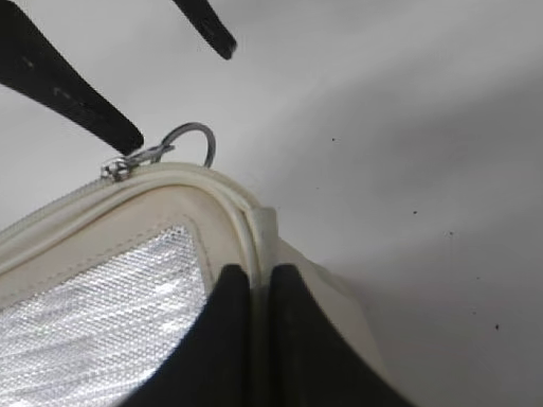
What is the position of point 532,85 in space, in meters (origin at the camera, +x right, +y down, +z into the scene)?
(0.112, -0.051, 0.225)

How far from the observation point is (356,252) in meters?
0.232

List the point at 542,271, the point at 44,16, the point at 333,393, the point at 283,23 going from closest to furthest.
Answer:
the point at 333,393 → the point at 542,271 → the point at 283,23 → the point at 44,16

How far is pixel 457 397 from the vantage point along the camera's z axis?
19.6cm

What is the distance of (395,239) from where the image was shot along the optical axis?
8.91 inches

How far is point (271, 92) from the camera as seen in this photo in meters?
0.282

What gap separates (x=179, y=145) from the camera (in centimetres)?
29.8

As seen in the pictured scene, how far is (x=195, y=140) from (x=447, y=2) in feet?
0.486

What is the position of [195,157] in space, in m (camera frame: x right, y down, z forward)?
(-0.043, -0.026, 0.290)

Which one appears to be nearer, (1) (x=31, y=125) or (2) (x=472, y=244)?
(2) (x=472, y=244)

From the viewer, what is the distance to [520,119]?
8.75 inches

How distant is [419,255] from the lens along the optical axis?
8.64 inches

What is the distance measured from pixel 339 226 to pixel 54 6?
0.297 meters

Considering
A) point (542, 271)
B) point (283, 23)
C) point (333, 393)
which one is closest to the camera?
point (333, 393)

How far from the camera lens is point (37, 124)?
35.6 centimetres

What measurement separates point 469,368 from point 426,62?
0.140m

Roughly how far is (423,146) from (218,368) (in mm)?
182

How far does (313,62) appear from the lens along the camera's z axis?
278 millimetres

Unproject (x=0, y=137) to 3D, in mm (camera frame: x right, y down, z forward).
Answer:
(-192, -47, 369)

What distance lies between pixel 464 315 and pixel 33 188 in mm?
269

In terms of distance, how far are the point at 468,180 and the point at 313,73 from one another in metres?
0.100

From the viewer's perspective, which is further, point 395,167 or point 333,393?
point 395,167
